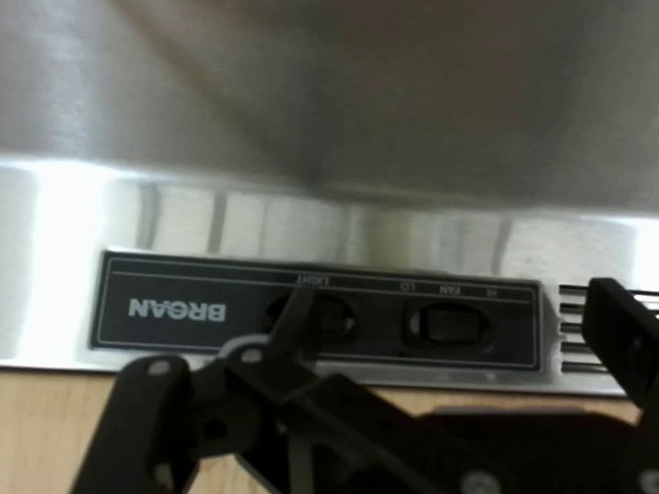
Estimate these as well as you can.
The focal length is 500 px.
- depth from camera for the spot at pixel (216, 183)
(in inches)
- 6.6 in
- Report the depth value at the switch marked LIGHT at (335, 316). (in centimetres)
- 16.1 cm
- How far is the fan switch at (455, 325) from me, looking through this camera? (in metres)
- 0.161 m
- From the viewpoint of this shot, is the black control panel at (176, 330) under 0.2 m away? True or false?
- true
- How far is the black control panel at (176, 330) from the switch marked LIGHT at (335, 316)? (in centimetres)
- 5.0 cm
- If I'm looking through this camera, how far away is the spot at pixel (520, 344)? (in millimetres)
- 166 mm
